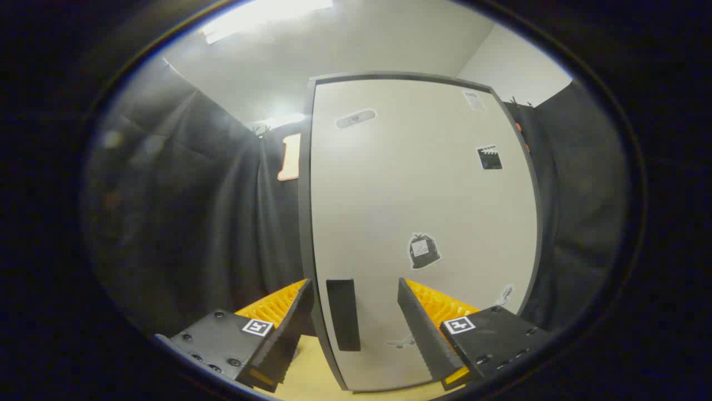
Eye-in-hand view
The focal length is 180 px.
**Depth estimate for point (247,199), please.
[A] 70 cm
[B] 44 cm**
[A]

**Measure how far point (270,114) and point (217,255) are from each other.
[A] 624 cm
[B] 144 cm
[C] 299 cm
[D] 1302 cm**
[B]

**How far does point (270,114) lie from the point of view of this shot?
[A] 129 cm
[B] 84 cm
[C] 55 cm**
[A]

**I'd like the distance from the camera to point (217,255).
[A] 24 cm
[B] 50 cm**
[B]

**Looking at this photo, would you say point (216,132) is nearer to the camera than point (251,155)?
[A] Yes
[B] No**
[A]

**When you look at this picture and think about how far things are from the camera, which would you say is nearer, point (467,309) or point (286,106)?
[A] point (467,309)
[B] point (286,106)**
[A]

**In three-dimensional space, how far apart are point (286,106) and point (216,132)?
[A] 107 cm
[B] 21 cm
[C] 62 cm
[D] 36 cm**
[A]

